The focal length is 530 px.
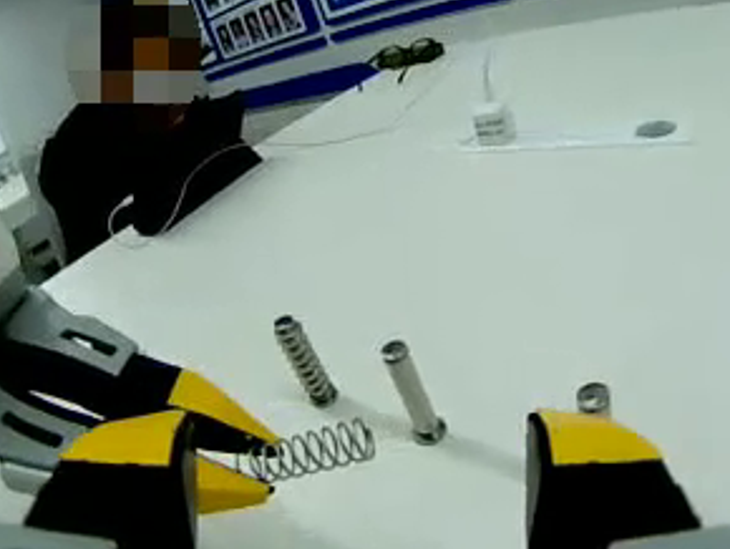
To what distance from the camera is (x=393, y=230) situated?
45.5cm

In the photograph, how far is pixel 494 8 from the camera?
216.7 cm

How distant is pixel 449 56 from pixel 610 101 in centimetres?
59.9

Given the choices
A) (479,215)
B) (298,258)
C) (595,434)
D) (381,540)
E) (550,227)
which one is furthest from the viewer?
(298,258)

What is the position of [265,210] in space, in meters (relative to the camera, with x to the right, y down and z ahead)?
(-0.118, -0.074, 0.617)

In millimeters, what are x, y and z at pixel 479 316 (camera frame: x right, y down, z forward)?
(69, 27, 317)

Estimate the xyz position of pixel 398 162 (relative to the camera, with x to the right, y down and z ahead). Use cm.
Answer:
(3.9, -12.7, 59.2)

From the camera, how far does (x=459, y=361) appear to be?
29.2 centimetres

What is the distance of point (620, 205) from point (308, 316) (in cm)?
24.3

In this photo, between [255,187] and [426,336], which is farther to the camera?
[255,187]

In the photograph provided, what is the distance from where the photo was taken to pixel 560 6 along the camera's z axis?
1965 mm

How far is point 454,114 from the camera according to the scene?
67.6 centimetres

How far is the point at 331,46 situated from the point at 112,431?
3168mm

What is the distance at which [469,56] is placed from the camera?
976 millimetres

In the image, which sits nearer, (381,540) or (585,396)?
(585,396)

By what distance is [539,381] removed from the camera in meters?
0.256

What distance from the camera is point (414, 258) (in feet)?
1.333

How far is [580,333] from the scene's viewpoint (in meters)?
0.271

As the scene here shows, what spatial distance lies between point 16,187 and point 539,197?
252.2cm

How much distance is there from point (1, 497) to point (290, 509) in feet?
0.773

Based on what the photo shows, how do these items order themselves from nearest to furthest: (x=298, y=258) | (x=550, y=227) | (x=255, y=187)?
(x=550, y=227) → (x=298, y=258) → (x=255, y=187)

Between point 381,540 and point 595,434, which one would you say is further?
point 381,540

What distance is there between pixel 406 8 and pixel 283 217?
229.4 cm
